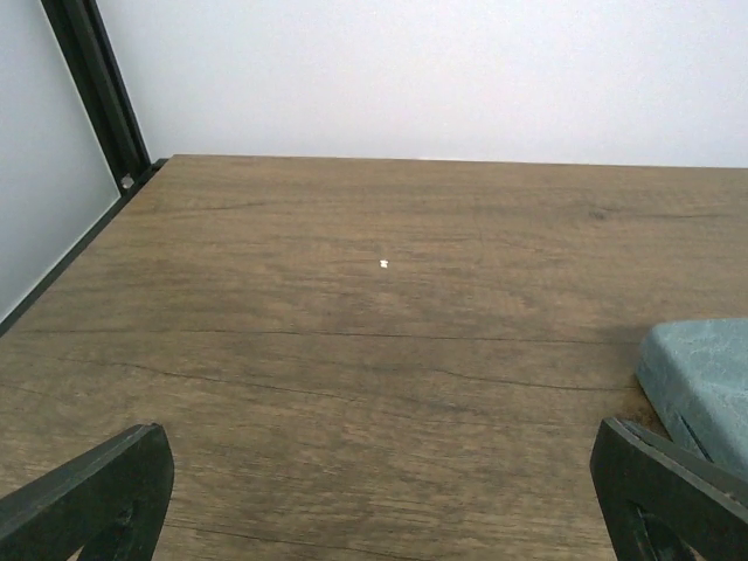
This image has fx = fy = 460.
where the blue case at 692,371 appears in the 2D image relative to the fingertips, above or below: above
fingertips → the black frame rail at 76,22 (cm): 44.7
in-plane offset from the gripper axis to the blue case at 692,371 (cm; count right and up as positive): 13.4, -4.4
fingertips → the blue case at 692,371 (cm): 16.7
